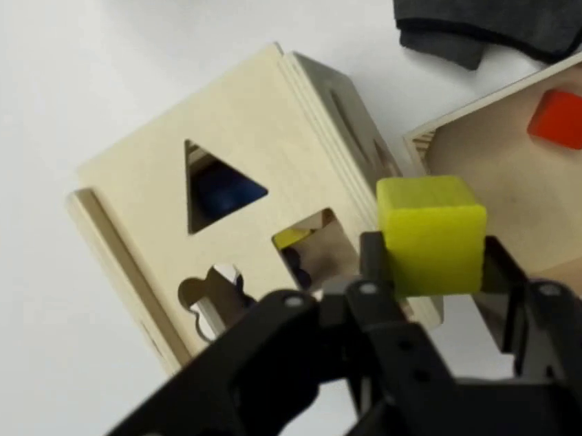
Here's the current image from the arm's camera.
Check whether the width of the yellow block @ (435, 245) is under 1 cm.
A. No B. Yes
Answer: A. No
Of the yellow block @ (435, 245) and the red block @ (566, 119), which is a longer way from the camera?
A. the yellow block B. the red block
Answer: B. the red block
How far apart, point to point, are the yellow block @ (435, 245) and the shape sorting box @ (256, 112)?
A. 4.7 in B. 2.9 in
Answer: A. 4.7 in
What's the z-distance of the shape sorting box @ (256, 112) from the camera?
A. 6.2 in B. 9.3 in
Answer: B. 9.3 in
